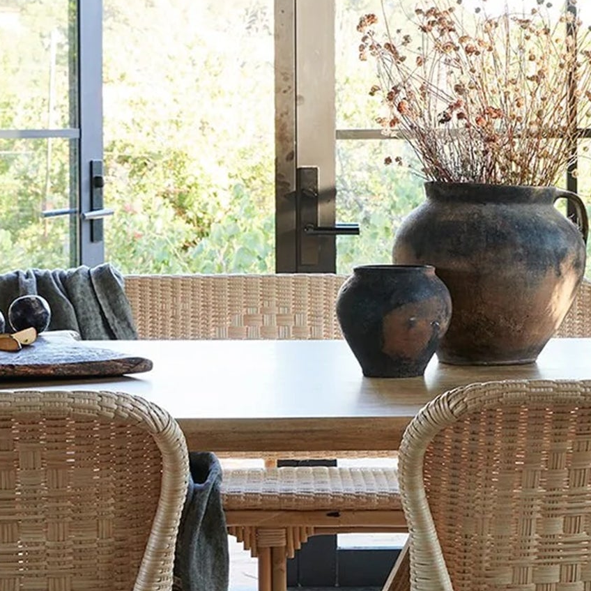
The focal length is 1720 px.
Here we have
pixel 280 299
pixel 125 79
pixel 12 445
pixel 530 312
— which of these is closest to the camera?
pixel 12 445

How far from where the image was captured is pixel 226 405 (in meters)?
2.48

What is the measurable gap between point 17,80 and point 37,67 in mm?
71

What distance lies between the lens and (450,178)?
3023 millimetres

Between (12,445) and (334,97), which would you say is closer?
(12,445)

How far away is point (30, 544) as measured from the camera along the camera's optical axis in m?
2.04

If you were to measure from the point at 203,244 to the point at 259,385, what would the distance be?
23.0ft

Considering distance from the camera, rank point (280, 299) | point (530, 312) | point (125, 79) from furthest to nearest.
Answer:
point (125, 79), point (280, 299), point (530, 312)

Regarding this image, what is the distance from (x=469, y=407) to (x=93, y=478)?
453mm

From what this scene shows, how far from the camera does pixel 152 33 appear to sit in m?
9.91

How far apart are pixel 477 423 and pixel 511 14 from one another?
88.5 inches

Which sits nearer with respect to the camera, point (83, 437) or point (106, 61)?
point (83, 437)

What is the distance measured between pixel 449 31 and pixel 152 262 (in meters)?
6.78

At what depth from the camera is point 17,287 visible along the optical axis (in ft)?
12.4

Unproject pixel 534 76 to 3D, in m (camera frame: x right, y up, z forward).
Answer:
(0.42, 0.38, 3.01)

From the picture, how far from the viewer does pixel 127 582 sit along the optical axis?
6.85 feet

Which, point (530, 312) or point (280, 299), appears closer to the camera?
point (530, 312)

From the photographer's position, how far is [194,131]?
979 cm

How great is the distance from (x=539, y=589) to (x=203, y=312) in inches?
72.7

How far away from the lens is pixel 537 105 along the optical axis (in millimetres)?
3057

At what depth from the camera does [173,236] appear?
9.68 metres

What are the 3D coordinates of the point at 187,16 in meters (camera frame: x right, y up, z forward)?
(-0.63, 1.62, 9.92)

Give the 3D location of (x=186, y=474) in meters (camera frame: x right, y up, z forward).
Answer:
(-0.13, -0.21, 2.05)
